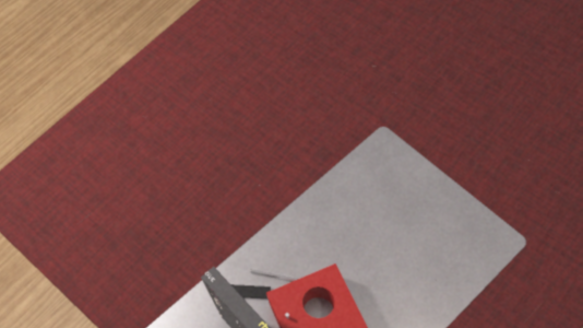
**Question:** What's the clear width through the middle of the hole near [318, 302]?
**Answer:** 44 mm.

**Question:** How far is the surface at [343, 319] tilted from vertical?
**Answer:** 90 degrees.

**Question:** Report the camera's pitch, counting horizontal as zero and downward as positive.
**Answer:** 60 degrees.

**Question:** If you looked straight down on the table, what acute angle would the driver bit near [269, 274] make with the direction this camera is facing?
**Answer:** 74 degrees.

